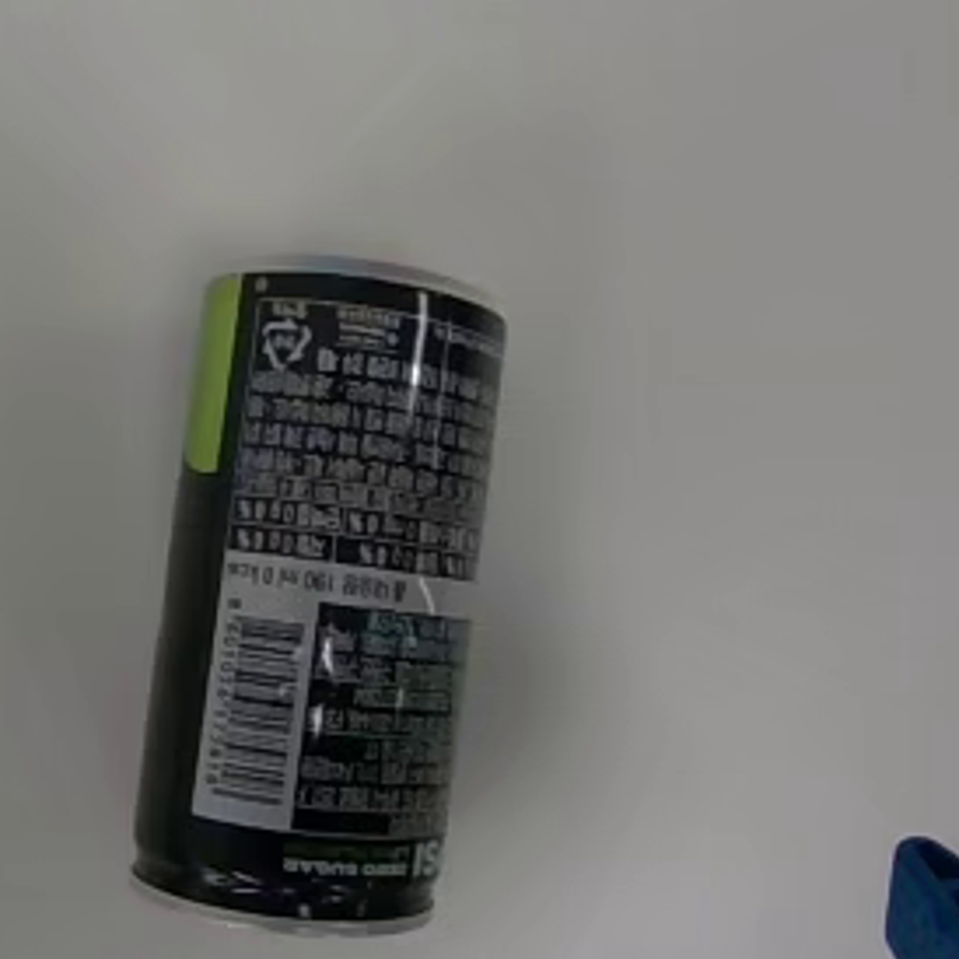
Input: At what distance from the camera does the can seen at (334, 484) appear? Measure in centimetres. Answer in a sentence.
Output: The can seen at (334, 484) appears at a camera distance of 21.0 centimetres.
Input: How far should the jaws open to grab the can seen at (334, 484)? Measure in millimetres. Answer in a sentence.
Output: For the can seen at (334, 484), the width is 49 millimetres.
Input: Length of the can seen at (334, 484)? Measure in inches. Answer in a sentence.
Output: Measured along its longest side, the can seen at (334, 484) is about 3.9 inches.
